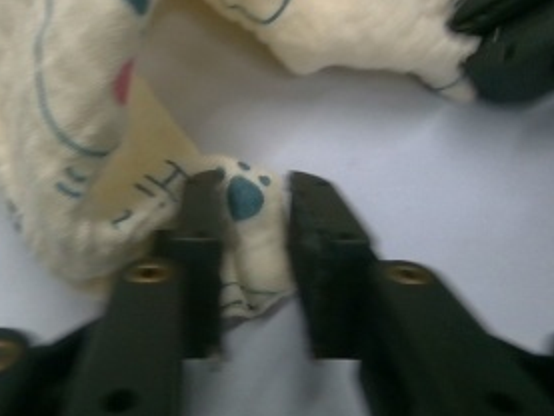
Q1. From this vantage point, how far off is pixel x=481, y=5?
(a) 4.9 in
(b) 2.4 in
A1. (a) 4.9 in

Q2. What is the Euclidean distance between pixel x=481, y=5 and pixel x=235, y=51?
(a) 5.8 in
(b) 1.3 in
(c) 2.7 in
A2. (c) 2.7 in

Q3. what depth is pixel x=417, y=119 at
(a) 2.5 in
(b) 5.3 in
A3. (b) 5.3 in

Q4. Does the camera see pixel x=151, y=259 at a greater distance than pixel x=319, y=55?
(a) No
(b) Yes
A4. (a) No

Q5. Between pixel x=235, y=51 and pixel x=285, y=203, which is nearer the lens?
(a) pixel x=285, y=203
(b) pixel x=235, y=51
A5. (a) pixel x=285, y=203

